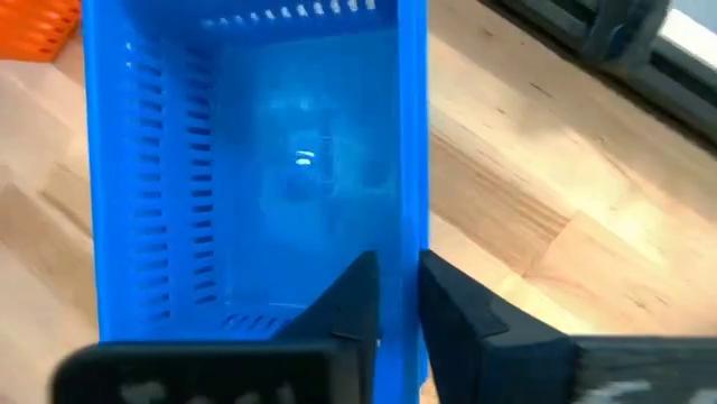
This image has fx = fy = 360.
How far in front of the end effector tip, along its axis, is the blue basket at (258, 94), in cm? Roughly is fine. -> 9 centimeters
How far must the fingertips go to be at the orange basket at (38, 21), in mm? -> 226 millimeters
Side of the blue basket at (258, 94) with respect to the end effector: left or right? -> Left
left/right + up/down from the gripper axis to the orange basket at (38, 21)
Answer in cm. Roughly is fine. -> Left 18 centimeters; up 8 centimeters
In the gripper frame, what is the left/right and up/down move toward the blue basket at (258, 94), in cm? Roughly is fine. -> Left 6 centimeters; up 4 centimeters
